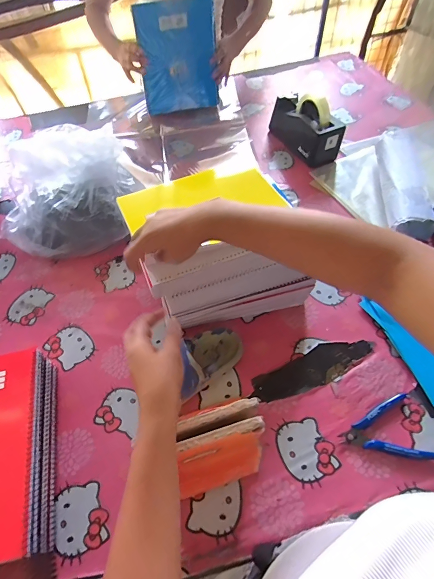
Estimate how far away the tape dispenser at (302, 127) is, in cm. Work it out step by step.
Endpoints: (269, 129), (346, 129)
Actual size: about 18.9 cm
Size in the image = 346 - 269 = 77 px
Focal length: about 340 px
Distance from the camera = focal length * actual size / size in the image = 340 * 18.9 / 77 = 83.5 cm
